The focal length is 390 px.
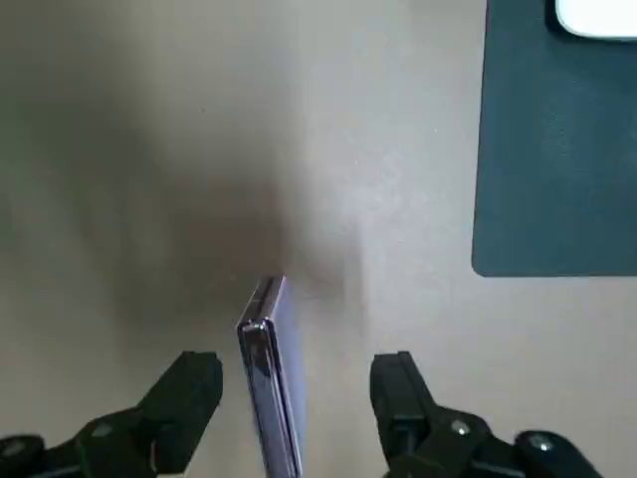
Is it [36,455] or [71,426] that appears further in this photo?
[71,426]

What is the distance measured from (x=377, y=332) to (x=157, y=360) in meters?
0.140

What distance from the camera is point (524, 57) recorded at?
222 mm

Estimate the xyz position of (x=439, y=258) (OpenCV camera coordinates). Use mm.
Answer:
(73, 9, 239)

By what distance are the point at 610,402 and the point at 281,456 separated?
23.8 centimetres

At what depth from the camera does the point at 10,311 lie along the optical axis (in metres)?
0.233

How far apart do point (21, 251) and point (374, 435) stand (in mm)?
249

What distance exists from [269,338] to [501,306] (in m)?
0.168

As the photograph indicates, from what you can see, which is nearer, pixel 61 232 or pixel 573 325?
pixel 61 232

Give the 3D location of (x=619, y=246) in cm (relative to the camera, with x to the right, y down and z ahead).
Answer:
(18.9, 0.2, 24.1)

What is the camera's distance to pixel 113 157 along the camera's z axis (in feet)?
0.728

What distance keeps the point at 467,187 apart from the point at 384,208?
5.2cm

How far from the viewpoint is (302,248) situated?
9.23 inches

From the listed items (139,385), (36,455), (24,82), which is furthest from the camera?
(139,385)

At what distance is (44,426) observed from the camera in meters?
0.246

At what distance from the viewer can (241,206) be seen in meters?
0.229

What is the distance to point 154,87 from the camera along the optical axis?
217 mm

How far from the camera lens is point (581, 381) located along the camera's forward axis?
25.5cm

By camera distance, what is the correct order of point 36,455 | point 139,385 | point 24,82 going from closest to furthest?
1. point 36,455
2. point 24,82
3. point 139,385

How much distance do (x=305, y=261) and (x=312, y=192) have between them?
0.042m

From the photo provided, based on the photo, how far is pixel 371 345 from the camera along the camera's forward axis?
0.806 feet

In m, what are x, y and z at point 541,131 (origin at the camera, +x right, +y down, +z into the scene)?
(0.132, -0.067, 0.229)
